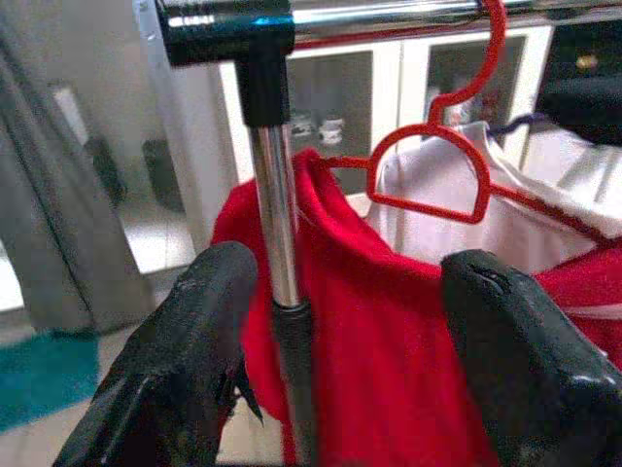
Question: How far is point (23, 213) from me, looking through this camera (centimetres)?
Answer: It's roughly 93.1 cm from the lens.

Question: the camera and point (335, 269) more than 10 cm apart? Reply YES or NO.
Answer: YES.

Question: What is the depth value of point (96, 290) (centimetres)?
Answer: 110.1 cm from the camera.

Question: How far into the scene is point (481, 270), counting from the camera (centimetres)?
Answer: I'd estimate 8.3 cm.

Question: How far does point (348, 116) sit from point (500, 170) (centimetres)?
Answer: Approximately 61.8 cm.

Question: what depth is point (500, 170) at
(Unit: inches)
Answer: 12.2 in or so.

